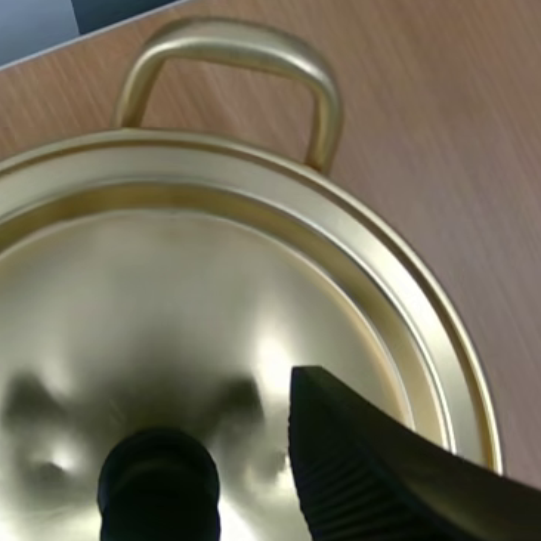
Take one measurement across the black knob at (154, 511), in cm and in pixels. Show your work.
Physical span ≈ 2.2 cm
Endpoints: (103, 513), (216, 509)
Span in pixels = √((216 − 103)² + (513 − 509)²) = 113 px
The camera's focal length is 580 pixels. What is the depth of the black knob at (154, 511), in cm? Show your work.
Depth = focal length × physical span / span in pixels = 580 × 2.2 / 113 = 11.3 cm
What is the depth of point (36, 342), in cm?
14.5
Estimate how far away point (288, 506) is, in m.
0.14
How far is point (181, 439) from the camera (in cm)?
13.0
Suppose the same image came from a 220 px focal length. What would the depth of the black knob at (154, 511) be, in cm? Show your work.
Depth = focal length × physical span / span in pixels = 220 × 2.2 / 113 = 4.3 cm
